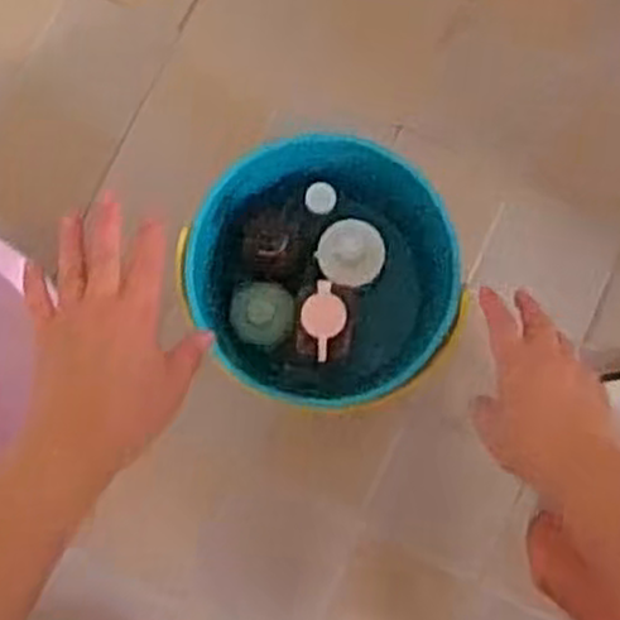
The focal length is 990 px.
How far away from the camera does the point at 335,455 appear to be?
45.61 inches

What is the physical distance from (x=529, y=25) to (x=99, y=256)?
823 millimetres

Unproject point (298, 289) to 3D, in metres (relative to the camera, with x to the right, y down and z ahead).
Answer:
(-0.011, -0.023, 1.025)

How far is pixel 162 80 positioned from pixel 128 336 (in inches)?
29.34

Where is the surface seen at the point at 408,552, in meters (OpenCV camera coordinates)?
(0.112, 0.269, 1.149)

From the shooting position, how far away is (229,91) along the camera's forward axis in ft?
4.067

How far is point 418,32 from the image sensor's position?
1248 millimetres

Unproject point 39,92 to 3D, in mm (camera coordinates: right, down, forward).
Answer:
(-333, -270, 1212)

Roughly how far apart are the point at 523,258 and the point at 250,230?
0.376 metres

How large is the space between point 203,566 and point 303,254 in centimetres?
37.2

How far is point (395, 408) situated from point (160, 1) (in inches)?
22.69

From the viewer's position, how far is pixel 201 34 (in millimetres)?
1220

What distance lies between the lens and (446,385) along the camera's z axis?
1.144 meters

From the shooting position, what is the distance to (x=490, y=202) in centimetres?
121.5

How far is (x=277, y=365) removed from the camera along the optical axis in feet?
3.399

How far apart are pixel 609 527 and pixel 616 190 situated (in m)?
0.803

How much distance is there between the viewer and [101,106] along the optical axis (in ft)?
3.973

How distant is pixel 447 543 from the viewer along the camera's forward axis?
3.751 feet
